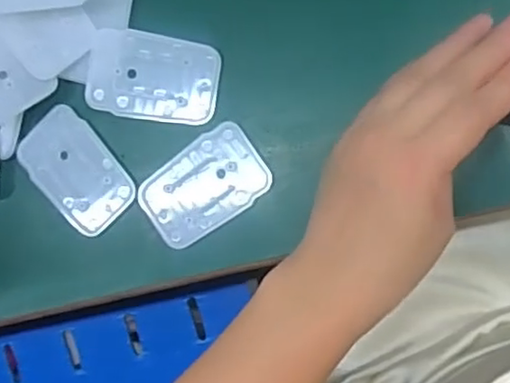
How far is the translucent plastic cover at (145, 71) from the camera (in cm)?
32.8
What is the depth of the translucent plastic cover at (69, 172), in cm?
33.8
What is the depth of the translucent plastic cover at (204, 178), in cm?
32.8
